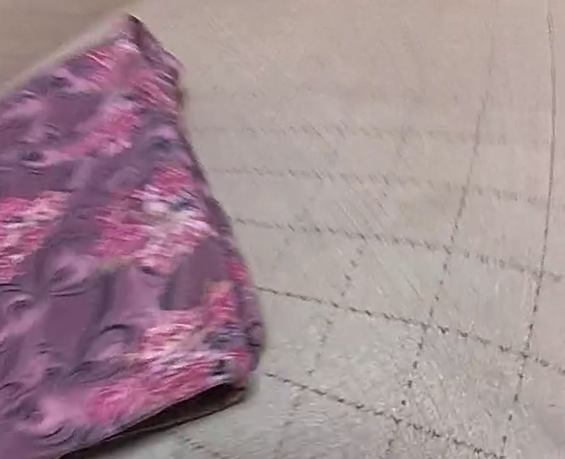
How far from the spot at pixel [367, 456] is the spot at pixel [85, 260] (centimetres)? Approximately 15.0 centimeters.
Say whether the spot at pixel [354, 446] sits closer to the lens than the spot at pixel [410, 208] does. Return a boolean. true
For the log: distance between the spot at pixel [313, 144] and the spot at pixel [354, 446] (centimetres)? ~16.0 centimeters
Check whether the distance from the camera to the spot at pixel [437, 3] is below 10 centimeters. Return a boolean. false
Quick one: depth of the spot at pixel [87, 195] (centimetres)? 26.2 centimeters.
